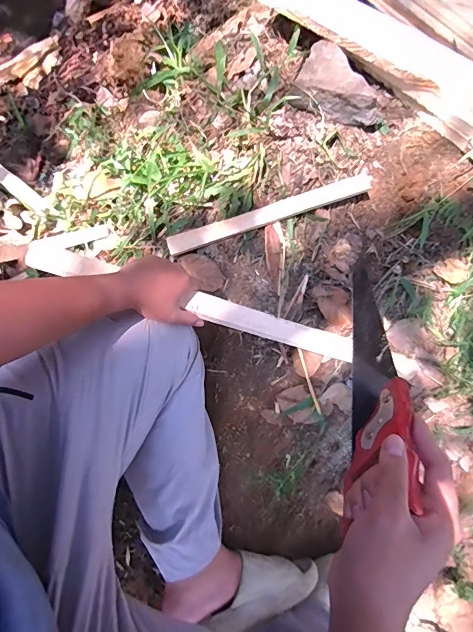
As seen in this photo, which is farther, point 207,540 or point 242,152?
point 242,152

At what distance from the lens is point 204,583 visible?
62.5 cm

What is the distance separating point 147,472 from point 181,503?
7.2 cm

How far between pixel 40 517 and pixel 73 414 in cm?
11.6

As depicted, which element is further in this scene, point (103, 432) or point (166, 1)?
point (166, 1)

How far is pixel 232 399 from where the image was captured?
2.423ft

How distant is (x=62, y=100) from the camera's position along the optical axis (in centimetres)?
124.8

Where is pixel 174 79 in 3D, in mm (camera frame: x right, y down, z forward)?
(-135, -516, 855)

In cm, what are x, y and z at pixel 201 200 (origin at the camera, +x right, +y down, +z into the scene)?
(-7.1, -23.5, 79.4)

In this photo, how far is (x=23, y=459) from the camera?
46.3 cm

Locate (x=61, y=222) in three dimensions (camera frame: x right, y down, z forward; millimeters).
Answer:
(-429, -229, 959)

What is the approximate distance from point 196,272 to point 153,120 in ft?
1.371

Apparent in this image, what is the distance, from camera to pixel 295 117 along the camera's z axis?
0.773 meters

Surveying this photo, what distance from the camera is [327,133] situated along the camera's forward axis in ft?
2.427

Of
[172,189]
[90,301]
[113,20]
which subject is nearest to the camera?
[90,301]

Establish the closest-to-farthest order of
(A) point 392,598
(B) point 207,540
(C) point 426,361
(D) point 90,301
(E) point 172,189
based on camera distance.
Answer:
(A) point 392,598 < (D) point 90,301 < (B) point 207,540 < (C) point 426,361 < (E) point 172,189

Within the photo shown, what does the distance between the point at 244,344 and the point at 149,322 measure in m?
0.217

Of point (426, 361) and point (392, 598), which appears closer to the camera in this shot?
point (392, 598)

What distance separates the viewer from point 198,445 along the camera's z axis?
0.635 metres

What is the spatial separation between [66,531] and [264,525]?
45.4 cm

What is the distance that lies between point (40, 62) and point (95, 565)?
1.767 m

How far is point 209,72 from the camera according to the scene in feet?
2.717

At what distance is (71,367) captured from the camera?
1.717 ft
